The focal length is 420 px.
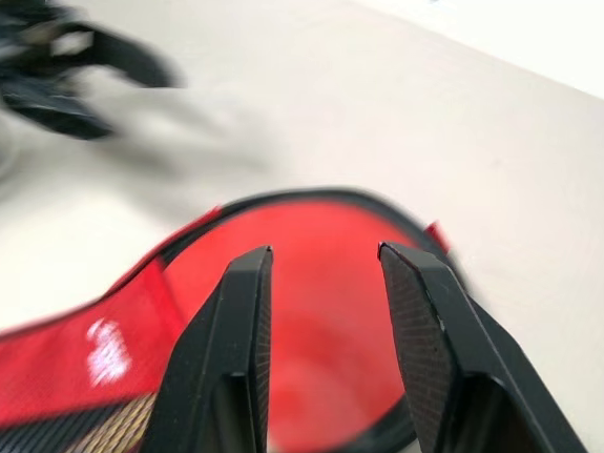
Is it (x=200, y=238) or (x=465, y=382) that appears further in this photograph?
(x=200, y=238)

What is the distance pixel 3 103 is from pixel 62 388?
0.17 metres

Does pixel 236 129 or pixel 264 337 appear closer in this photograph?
pixel 264 337

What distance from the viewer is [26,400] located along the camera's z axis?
0.607ft

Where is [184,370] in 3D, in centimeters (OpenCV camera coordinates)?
(-1.7, 2.1, 6.1)

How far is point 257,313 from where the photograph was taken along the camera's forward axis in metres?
0.07

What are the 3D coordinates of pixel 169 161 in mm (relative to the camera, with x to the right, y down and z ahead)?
(-106, -52, 327)

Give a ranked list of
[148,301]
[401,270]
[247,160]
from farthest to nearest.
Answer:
[247,160], [148,301], [401,270]

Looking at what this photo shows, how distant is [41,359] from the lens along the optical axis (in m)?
0.20

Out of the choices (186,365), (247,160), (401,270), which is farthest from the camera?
(247,160)

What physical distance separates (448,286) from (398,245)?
1.01 inches

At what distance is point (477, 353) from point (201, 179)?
10.92 inches

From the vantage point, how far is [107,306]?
0.22 metres

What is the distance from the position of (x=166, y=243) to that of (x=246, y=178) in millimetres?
93

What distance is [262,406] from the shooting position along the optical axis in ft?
0.22

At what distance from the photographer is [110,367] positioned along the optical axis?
19.8 cm

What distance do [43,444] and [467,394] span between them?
186 millimetres

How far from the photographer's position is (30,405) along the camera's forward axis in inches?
7.23

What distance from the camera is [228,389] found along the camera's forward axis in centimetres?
6.0

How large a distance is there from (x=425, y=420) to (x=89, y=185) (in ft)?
0.99

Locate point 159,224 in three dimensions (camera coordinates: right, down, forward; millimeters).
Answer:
(-99, -1, 283)

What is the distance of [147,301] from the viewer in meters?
0.22
